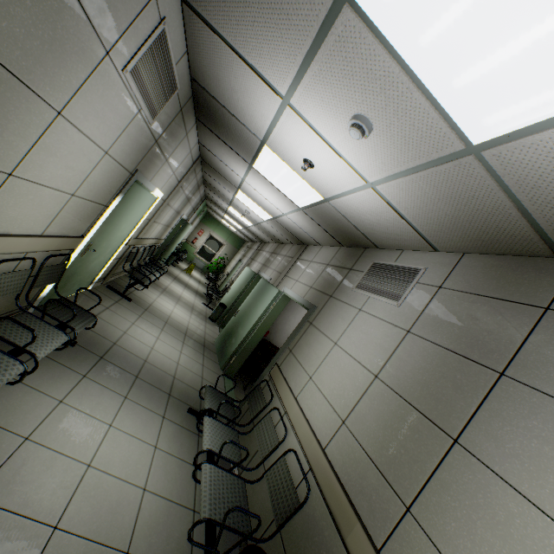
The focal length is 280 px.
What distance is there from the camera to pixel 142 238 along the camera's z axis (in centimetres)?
595

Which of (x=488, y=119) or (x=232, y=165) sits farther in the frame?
(x=232, y=165)

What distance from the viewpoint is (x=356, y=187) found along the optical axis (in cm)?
268

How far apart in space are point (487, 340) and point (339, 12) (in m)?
2.10

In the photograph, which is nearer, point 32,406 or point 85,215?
point 32,406

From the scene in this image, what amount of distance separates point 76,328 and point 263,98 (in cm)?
292

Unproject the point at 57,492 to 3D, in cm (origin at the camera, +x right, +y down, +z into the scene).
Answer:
(-153, 150, 193)

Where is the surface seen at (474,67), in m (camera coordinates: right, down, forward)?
(0.83, -0.89, 1.17)

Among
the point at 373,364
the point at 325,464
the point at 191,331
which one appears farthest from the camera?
the point at 191,331

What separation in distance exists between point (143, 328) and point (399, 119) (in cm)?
505

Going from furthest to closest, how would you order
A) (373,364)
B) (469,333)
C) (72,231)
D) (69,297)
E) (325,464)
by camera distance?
1. (69,297)
2. (72,231)
3. (373,364)
4. (325,464)
5. (469,333)

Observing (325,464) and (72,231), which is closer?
(325,464)

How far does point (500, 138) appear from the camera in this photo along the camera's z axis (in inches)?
54.2

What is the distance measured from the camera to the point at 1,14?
1125 mm

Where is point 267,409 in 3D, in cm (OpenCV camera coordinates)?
(-13, 169, 352)

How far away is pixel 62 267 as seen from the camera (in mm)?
3123

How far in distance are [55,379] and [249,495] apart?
2.27 meters

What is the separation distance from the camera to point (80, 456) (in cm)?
225

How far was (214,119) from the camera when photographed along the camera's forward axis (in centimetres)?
350

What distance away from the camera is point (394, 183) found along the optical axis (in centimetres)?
223

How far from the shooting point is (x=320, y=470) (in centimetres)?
223

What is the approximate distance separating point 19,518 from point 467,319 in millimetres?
3209

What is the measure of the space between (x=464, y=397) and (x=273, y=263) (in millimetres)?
6630
